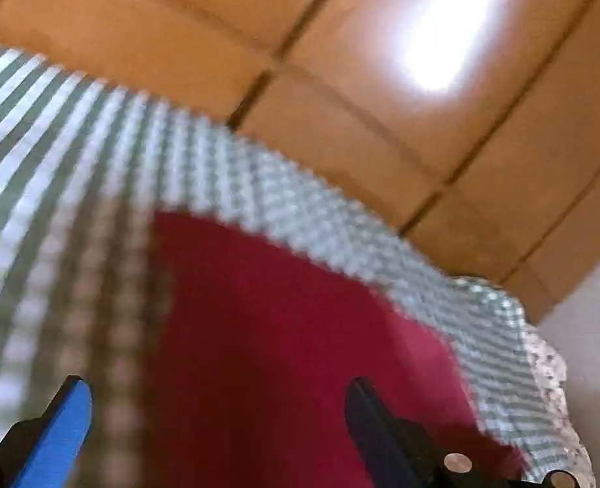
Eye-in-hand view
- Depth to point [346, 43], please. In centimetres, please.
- approximately 52.2 cm
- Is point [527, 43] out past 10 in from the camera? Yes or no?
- yes
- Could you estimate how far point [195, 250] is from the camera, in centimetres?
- approximately 30.6 cm
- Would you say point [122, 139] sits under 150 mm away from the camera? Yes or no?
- no
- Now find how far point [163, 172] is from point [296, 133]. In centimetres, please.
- approximately 27.5 cm
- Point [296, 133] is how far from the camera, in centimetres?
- approximately 59.5 cm
